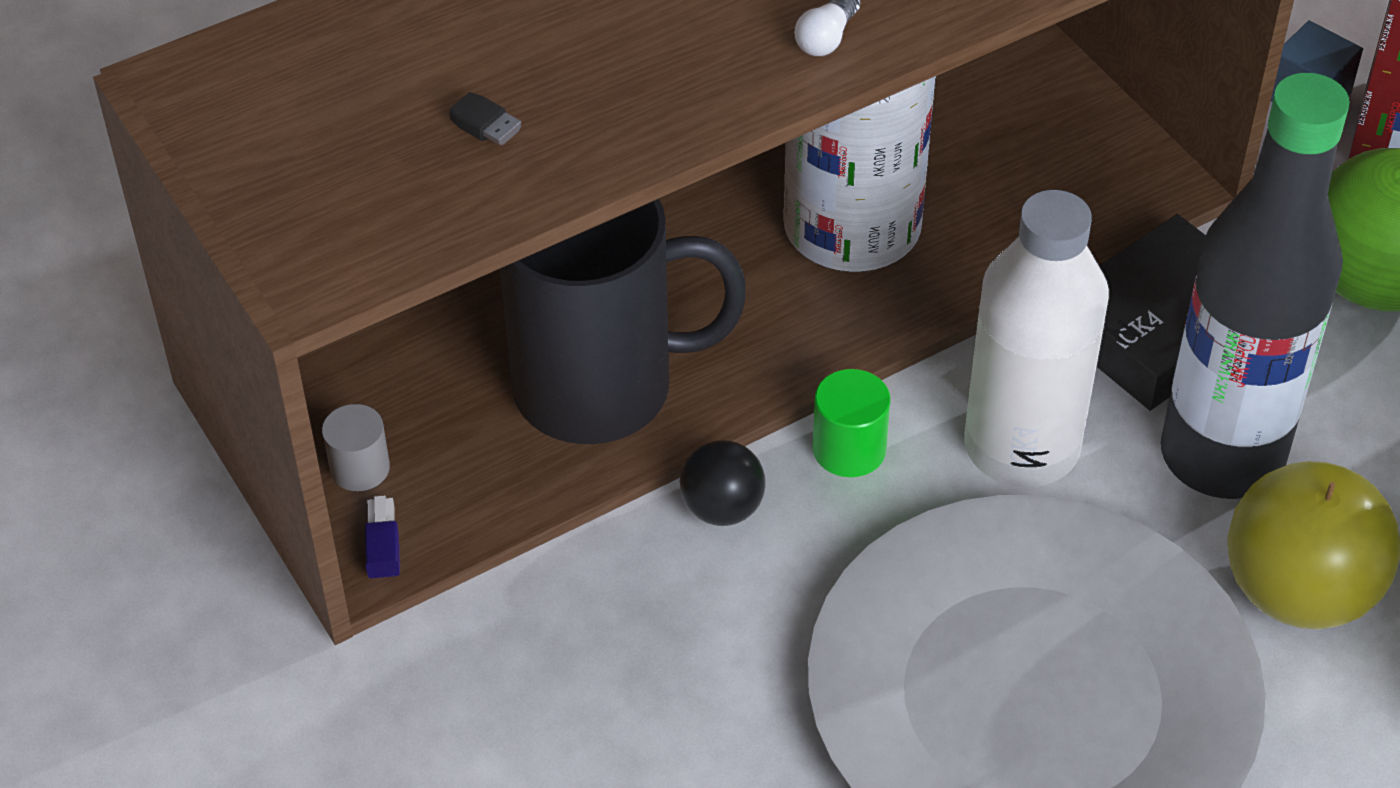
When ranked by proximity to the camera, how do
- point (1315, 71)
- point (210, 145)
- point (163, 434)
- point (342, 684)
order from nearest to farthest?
point (210, 145) → point (342, 684) → point (163, 434) → point (1315, 71)

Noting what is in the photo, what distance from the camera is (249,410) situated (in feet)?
3.53

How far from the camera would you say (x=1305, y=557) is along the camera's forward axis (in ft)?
3.58

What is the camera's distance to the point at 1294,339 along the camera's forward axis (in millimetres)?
1097

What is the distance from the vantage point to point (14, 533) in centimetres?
117.6

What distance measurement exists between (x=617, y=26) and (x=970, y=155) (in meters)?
0.29

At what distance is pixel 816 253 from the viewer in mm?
1255

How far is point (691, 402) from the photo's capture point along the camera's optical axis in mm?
1212

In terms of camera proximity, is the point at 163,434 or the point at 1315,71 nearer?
the point at 163,434

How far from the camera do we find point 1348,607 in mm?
1099

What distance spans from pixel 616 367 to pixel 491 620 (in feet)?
0.42

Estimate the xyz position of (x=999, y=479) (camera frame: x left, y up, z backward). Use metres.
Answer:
(-0.141, -0.040, -1.190)

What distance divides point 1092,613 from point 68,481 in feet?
1.59

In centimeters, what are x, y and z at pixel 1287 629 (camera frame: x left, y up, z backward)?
(-26.5, -10.6, -113.8)

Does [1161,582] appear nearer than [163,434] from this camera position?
Yes

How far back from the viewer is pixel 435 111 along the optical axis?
1061 mm

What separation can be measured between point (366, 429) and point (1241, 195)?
1.338 ft
